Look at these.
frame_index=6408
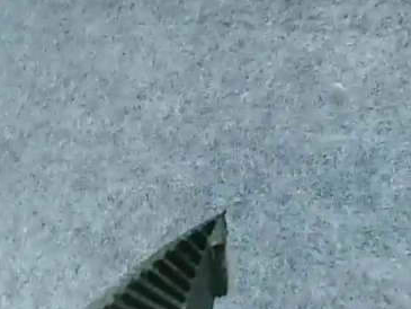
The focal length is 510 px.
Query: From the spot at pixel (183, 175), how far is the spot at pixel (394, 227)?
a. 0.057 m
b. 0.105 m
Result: b. 0.105 m
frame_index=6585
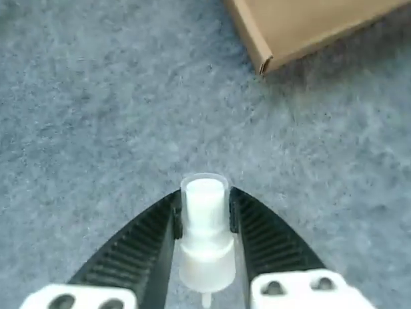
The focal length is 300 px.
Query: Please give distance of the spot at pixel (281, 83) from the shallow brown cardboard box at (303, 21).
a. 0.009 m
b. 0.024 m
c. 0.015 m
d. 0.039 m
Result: d. 0.039 m
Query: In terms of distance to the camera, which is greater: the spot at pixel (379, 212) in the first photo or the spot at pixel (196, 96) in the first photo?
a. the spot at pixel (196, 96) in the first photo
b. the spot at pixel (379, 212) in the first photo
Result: a. the spot at pixel (196, 96) in the first photo
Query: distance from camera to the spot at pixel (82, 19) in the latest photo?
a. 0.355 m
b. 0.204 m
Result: b. 0.204 m
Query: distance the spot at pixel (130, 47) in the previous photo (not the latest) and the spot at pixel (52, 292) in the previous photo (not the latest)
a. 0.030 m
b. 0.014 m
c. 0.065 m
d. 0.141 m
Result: d. 0.141 m
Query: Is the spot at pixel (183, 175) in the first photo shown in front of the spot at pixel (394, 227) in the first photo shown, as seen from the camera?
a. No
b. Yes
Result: a. No
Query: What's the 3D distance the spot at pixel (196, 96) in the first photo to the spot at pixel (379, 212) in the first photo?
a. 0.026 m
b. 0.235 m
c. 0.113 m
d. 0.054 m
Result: c. 0.113 m
